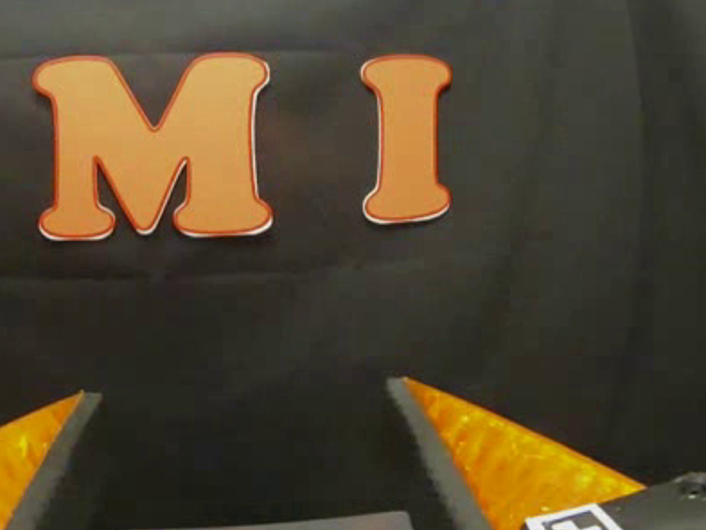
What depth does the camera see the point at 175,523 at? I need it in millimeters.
Approximately 1006 mm
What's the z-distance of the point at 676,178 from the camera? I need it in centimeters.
Approximately 111.9 cm
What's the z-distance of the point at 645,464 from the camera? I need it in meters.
Approximately 1.240 m
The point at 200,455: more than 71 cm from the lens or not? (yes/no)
Yes
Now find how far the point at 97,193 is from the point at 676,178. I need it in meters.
Approximately 1.134 m
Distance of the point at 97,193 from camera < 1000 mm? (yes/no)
Yes
